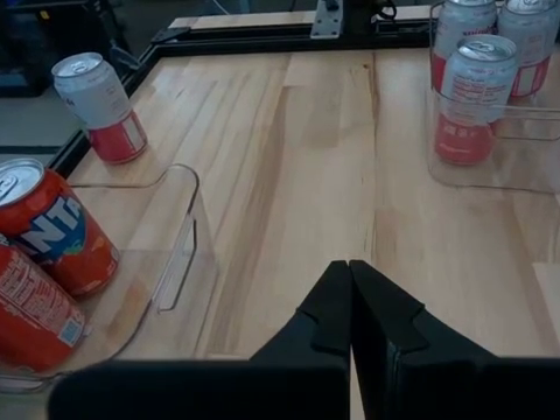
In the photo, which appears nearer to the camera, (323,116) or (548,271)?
(548,271)

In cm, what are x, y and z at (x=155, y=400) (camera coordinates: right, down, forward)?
(-1.2, 1.8, 3.6)

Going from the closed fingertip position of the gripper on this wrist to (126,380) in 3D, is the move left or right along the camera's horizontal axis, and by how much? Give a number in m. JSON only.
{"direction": "left", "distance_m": 0.033}

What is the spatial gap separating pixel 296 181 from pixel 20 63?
110.02 inches

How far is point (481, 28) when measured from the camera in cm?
39.3

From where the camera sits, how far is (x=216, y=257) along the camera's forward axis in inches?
15.01

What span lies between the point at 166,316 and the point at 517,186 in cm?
38.0

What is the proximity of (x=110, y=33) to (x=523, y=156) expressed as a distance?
2.515m

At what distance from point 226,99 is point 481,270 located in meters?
0.428

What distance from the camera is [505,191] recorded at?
1.261 feet

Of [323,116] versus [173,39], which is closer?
[323,116]

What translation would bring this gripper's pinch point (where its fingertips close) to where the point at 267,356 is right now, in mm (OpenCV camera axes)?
(-20, 2, -50)

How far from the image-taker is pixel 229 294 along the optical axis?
1.150ft

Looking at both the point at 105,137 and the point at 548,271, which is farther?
the point at 105,137

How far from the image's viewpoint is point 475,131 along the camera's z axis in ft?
1.185

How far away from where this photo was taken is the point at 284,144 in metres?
0.492

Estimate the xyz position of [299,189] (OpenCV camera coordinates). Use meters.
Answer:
(0.023, -0.023, 0.431)

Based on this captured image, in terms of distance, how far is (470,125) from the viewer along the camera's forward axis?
357 millimetres

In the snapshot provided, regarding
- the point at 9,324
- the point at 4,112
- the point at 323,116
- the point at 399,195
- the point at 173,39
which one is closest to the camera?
the point at 9,324

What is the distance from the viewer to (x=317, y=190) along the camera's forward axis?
1.394 ft

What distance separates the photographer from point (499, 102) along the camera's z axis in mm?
335

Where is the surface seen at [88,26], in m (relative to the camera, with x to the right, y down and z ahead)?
(-1.096, -1.054, 2.245)

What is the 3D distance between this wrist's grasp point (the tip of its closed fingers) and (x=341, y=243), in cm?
26.7

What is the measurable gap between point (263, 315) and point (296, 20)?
60.7 centimetres

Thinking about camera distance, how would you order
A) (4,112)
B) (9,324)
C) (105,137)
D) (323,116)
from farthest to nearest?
1. (4,112)
2. (323,116)
3. (105,137)
4. (9,324)

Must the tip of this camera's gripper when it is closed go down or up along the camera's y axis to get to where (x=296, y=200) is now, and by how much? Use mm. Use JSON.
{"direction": "up", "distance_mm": 31}
